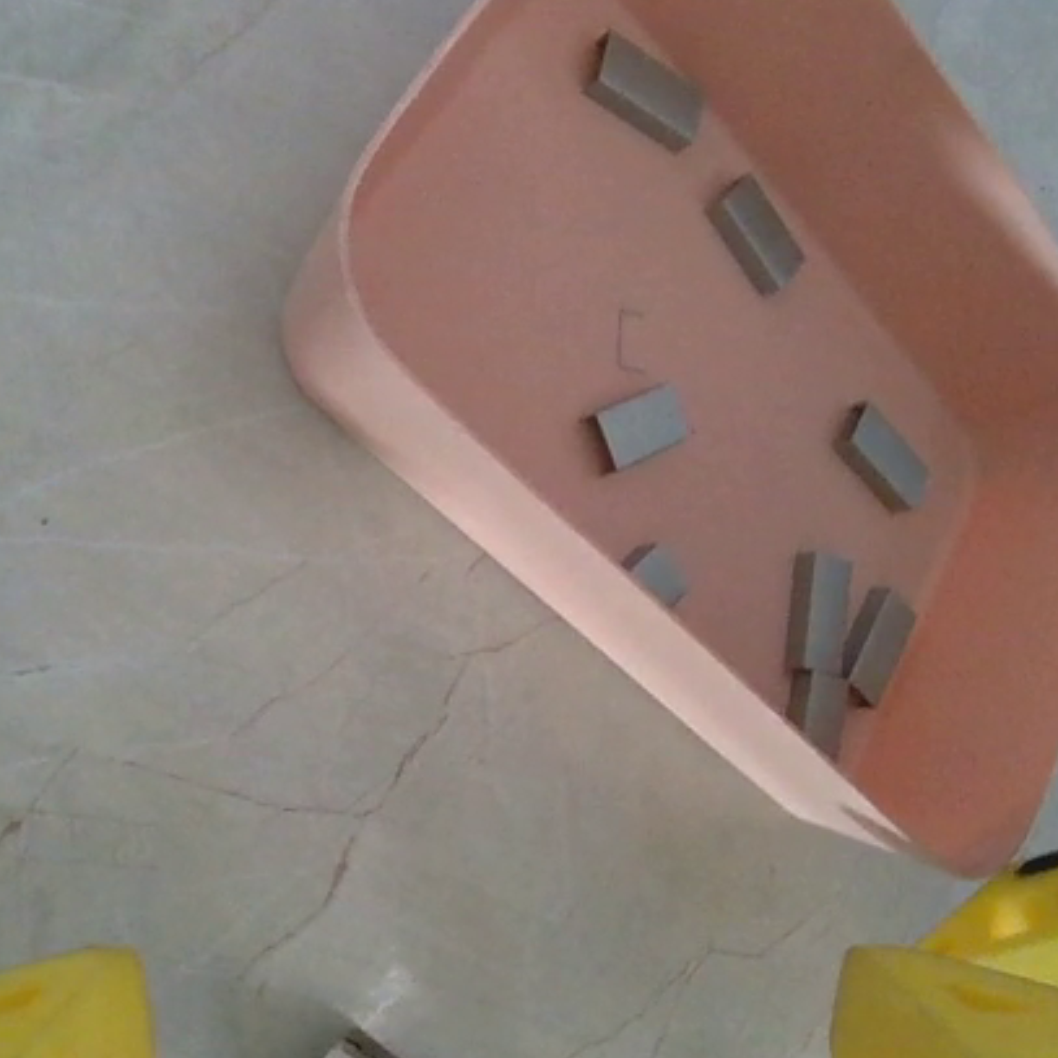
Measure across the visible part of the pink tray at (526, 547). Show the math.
True span ~ 13.3 cm
Edges: (573, 627), (991, 143)
Span in pixels = sqrt((991 - 573)**2 + (627 - 143)**2) = 640 px
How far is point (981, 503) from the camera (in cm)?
26.4
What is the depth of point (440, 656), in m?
0.19
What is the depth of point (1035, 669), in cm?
22.6
